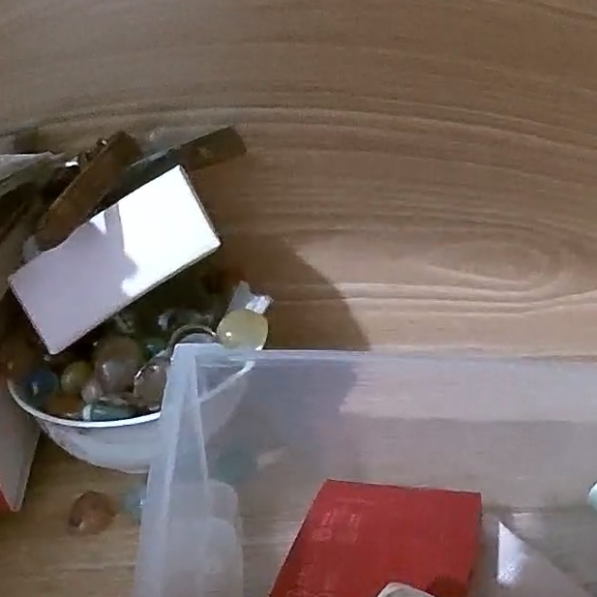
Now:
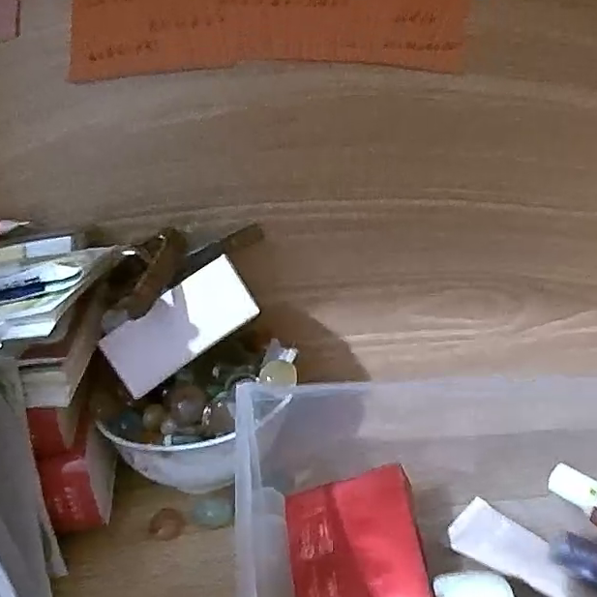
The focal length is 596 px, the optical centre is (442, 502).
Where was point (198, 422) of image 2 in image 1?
[129, 389]
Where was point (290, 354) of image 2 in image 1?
[262, 303]
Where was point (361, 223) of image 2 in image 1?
[372, 144]
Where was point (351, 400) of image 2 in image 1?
[333, 373]
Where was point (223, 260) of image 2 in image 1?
[176, 174]
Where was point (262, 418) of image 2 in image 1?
[210, 389]
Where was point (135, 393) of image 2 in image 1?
[52, 346]
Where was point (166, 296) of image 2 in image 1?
[97, 220]
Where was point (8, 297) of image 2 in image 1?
out of view
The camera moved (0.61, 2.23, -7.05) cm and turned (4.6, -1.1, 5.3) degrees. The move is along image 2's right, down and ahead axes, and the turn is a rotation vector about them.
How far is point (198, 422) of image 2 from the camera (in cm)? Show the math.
In image 1: (129, 389)
Lens distortion: too large to triangulate
Depth ≈ 25.6 cm
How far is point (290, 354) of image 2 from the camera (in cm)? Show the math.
In image 1: (262, 303)
Lens distortion: too large to triangulate
Depth ≈ 29.4 cm
